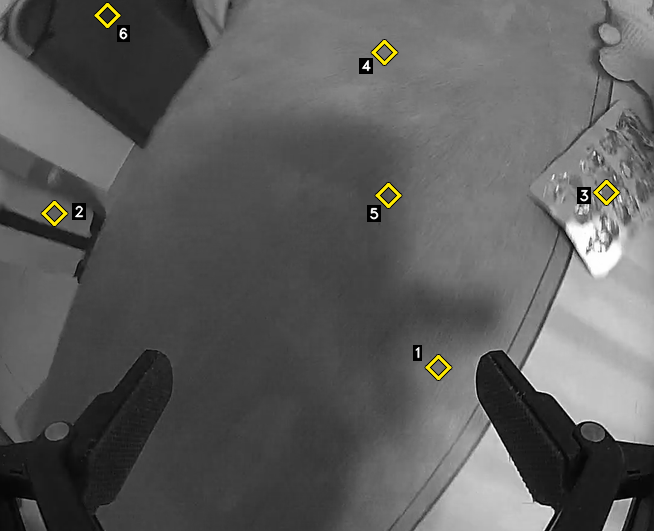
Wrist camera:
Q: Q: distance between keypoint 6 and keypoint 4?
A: approx 76.9 cm
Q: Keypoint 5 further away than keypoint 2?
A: No.
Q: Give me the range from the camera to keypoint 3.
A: Close to 19.1 cm.
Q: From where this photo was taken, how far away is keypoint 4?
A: 23.7 cm from the camera.
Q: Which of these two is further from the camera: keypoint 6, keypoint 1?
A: Keypoint 6 is farther.
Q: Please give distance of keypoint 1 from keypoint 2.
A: Somewhere around 102.7 cm.
